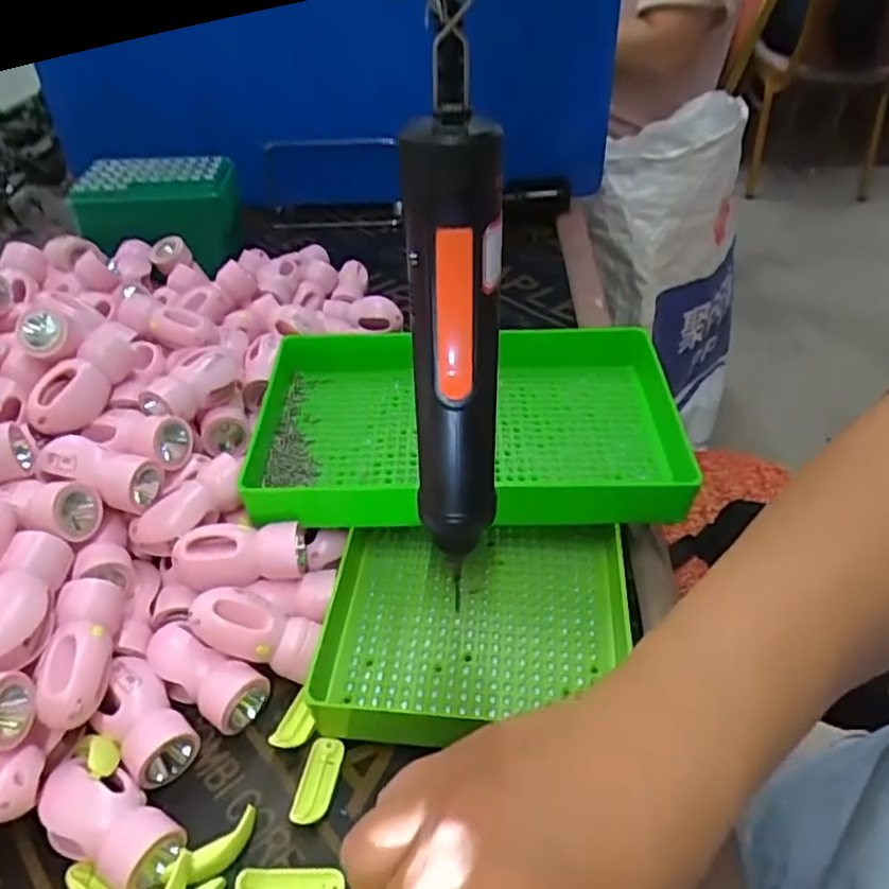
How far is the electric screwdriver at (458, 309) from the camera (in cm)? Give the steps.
Edge pixels: (454, 29), (454, 582)
Real size across the view ≈ 20.6 cm
Apparent size = 582 − 29 = 553 px
Focal length ≈ 710 px
Depth = focal length × real size ÷ apparent size = 710 × 20.6 ÷ 553 = 26.4 cm
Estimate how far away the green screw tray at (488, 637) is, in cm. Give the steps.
Edge pixels: (318, 641), (632, 641)
Real size across the view ≈ 16.2 cm
Apparent size = 632 − 318 = 314 px
Depth = focal length × real size ÷ apparent size = 710 × 16.2 ÷ 314 = 36.6 cm
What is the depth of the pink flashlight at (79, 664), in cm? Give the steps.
Edge pixels: (94, 578), (59, 730)
Real size across the view ≈ 7.2 cm
Apparent size = √((94 − 59)² + (730 − 578)²) = 156 px
Depth = focal length × real size ÷ apparent size = 710 × 7.2 ÷ 156 = 32.8 cm
